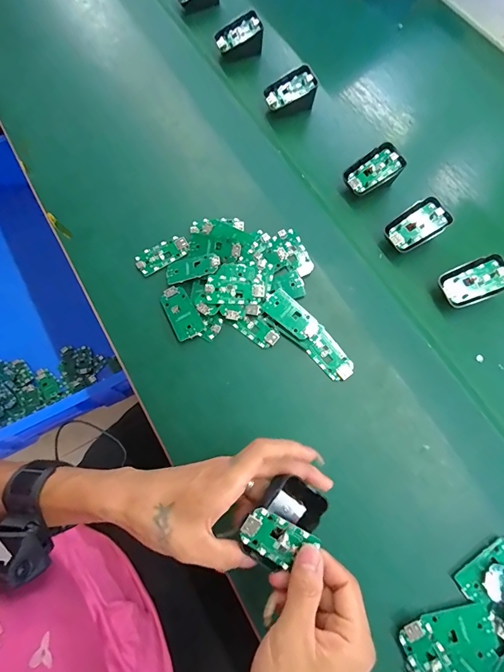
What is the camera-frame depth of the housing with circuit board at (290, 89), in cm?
50.4
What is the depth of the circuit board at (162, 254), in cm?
43.5
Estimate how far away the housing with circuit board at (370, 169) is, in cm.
46.1
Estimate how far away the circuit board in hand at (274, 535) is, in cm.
27.8
